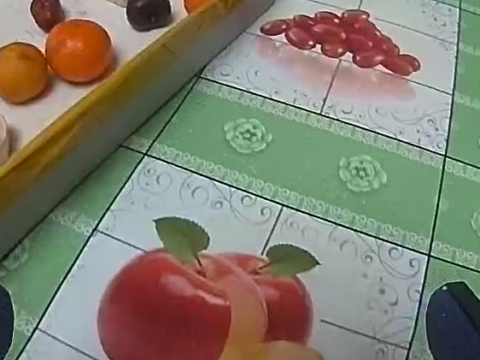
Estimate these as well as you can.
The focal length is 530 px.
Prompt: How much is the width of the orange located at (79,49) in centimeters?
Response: Roughly 3.5cm.

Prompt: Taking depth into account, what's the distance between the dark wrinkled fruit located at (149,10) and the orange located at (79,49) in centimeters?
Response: Estimated: 5.6cm.

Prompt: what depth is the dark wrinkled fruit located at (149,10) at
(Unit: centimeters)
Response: Close to 29.5cm.

